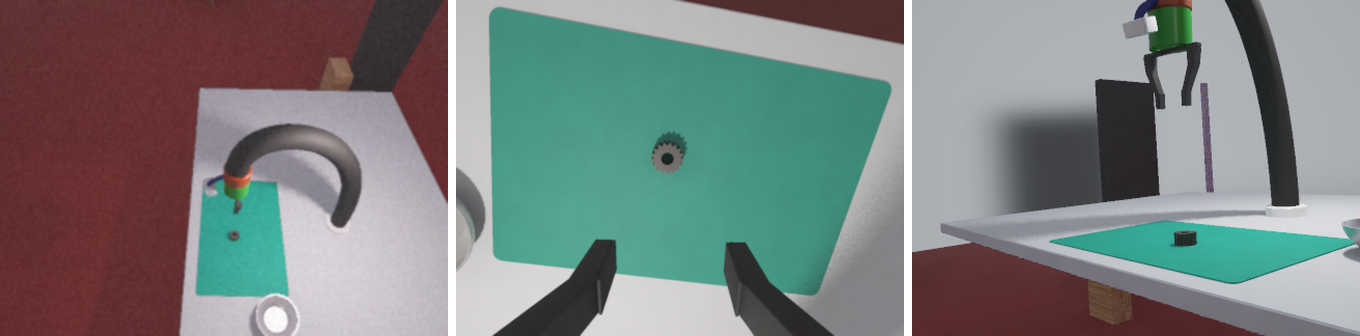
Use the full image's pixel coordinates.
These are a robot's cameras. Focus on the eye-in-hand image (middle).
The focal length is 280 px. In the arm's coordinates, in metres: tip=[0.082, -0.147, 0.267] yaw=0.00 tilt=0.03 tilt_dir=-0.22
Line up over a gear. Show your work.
Gear: at (669, 163)
Spot straight below the gripper: (668, 150)
Error right in the picture ≈ 0.002 m
Error up in the picture ≈ -0.017 m
Picture right, in the arm's axes = (cos(yaw), sin(yaw)) = (cos(0.00), sin(0.00)) = (1.000, 0.000)
Picture up, in the arm's axes = (-sin(yaw), cos(yaw)) = (0.000, 1.000)
Move = error right · picture right + error up · picture up = 0.002 · (1.000, 0.000) + (-0.017) · (0.000, 1.000) = (0.002, -0.017) m
New position = tip + move = (0.082, -0.147) + (0.002, -0.017) = (0.084, -0.164) m
Length of the move = √(0.002² + (-0.017)²) = 0.017 m
Lined up before the move (within 0.02 m)? 0.017 < 0.02, so yes
